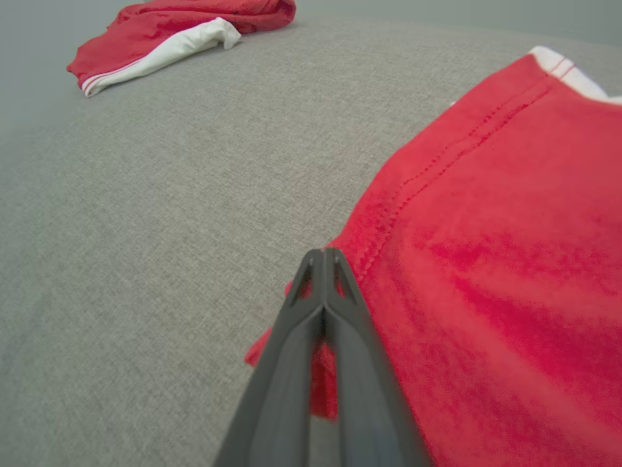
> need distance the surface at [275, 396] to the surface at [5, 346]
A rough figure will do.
19 centimetres.
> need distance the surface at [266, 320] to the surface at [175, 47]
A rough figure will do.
30 centimetres.
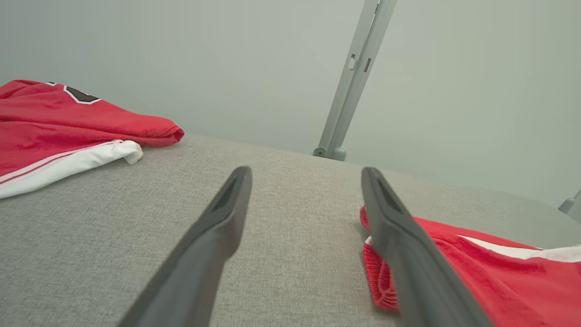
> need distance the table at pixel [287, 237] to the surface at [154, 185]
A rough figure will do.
15 centimetres.
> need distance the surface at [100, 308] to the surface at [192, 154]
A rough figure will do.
21 centimetres.
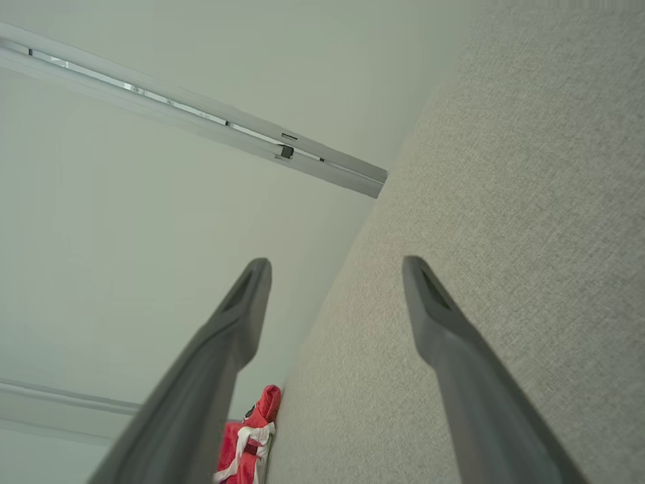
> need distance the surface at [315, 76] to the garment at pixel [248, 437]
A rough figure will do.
68 centimetres.
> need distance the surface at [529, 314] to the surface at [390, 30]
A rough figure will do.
64 centimetres.
